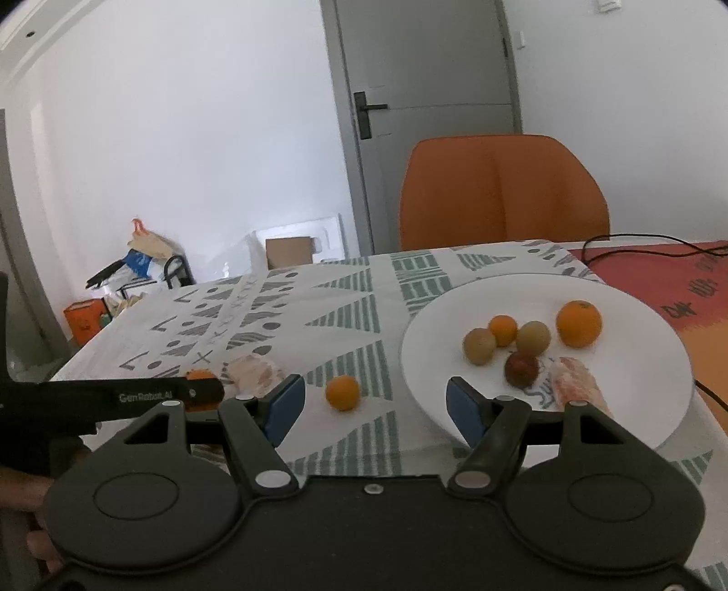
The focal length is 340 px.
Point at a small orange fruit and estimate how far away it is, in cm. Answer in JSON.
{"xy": [342, 392], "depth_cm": 22.7}
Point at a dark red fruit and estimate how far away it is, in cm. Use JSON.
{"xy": [521, 369], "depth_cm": 20.8}
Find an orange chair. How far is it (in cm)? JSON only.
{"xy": [501, 191], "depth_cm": 70.0}
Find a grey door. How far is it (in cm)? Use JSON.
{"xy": [428, 114], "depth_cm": 143.2}
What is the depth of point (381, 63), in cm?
131.7
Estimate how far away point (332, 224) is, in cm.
166.6
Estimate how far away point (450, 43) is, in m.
1.259
